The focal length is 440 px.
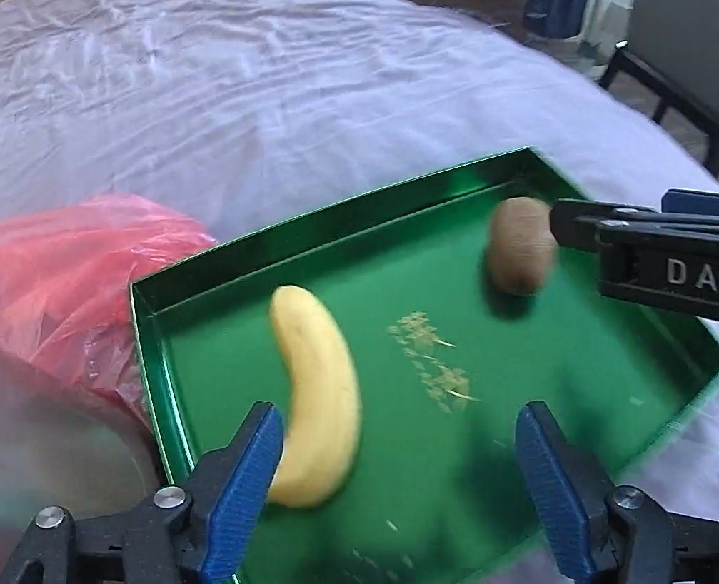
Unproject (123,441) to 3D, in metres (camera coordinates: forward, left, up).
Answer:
(0.166, 0.106, -0.065)

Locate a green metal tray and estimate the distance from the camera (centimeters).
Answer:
[194, 306], 26.3 centimeters

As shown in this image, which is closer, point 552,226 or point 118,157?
point 552,226

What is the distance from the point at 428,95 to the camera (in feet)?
1.317

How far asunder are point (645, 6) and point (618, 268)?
1033mm

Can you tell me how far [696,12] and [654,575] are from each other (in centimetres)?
102.6

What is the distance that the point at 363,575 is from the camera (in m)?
0.171

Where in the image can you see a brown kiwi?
(518, 254)

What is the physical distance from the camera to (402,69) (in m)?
0.444

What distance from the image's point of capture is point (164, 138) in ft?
1.218

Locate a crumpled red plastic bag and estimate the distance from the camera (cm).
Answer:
[36,271], 24.6 cm

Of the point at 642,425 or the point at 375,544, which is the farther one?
the point at 642,425

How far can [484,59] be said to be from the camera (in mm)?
474

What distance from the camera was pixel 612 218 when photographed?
4.88 inches

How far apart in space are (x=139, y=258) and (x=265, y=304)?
84mm

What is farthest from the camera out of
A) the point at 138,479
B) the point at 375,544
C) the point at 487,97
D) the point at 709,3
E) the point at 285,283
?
the point at 709,3

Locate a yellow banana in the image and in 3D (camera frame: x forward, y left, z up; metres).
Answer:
(318,393), at (0.197, 0.019, -0.047)

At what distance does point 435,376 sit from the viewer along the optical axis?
0.758 ft

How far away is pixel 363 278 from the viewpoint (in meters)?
0.271

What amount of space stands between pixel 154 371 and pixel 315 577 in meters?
0.135

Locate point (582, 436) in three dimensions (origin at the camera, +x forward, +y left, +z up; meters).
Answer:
(0.203, -0.118, -0.078)
